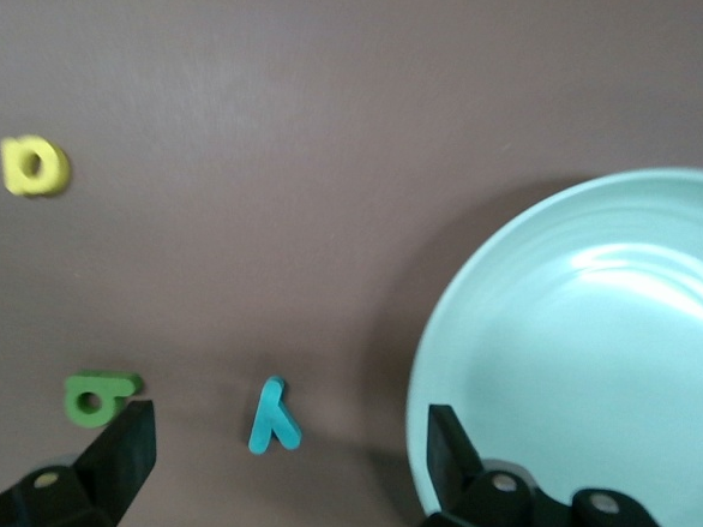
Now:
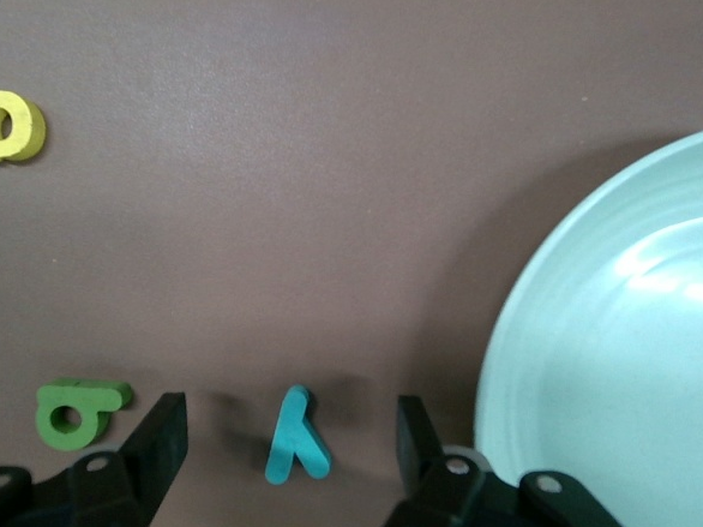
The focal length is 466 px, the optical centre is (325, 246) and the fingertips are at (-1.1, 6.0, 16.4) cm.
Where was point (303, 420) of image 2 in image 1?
[278, 404]
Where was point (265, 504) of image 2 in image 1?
[250, 471]
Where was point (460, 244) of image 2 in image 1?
[405, 262]
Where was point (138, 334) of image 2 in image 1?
[146, 334]
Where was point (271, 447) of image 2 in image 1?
[253, 425]
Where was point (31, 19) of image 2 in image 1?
[57, 78]
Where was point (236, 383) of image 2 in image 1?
[226, 371]
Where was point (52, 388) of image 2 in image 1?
[76, 378]
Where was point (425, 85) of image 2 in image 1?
[378, 135]
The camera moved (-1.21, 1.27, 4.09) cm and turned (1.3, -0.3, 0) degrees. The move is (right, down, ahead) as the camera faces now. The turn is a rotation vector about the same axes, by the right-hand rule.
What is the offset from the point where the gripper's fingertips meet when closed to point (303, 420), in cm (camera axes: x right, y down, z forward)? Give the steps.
Same point in image 1: (278, 404)
Lens distortion: small
Without the rotation = (278, 404) rotated by (-1.3, 0.3, 0) degrees = (280, 416)
Parallax in x = 280 - 303 = -23 px
Pixels from centre = 280 - 325 = -45 px
Depth = (focal length * move right - pixels from centre * move ahead) / parallax = (466 * (-1.21) - (-45) * 4.09) / (-23) = (-563.86 - (-184.05)) / (-23) = -379.81 / (-23) = 16.5 cm
Right of the camera = (x - centre x) * depth / focal length = (303 - 325) * 16.5 / 466 = -0.8 cm
Down from the camera = (y - centre y) * depth / focal length = (420 - 246) * 16.5 / 466 = 6.2 cm
Offset = (right, down, depth) - fingertips = (-0.8, 6.2, 16.5) - (-1.1, 6.0, 16.4) = (0.3, 0.2, 0.1) cm
Between the fingers? yes
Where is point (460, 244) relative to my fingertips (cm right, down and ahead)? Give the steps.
Same point in image 1: (405, 262)
Lens distortion: small
Without the rotation = (405, 262) rotated by (-1.3, 0.3, 0) degrees = (408, 273)
Parallax in x = 408 - 460 = -52 px
Pixels from centre = 408 - 325 = 83 px
Depth = (focal length * move right - pixels from centre * move ahead) / parallax = (466 * (-1.21) - 83 * 4.09) / (-52) = (-563.86 - 339.47) / (-52) = -903.33 / (-52) = 17.4 cm
Right of the camera = (x - centre x) * depth / focal length = (460 - 325) * 17.4 / 466 = 5.0 cm
Down from the camera = (y - centre y) * depth / focal length = (244 - 246) * 17.4 / 466 = -0.1 cm
Offset = (right, down, depth) - fingertips = (5.0, -0.1, 17.4) - (-1.1, 6.0, 16.4) = (6.1, -6.1, 1.0) cm
Between the fingers? no
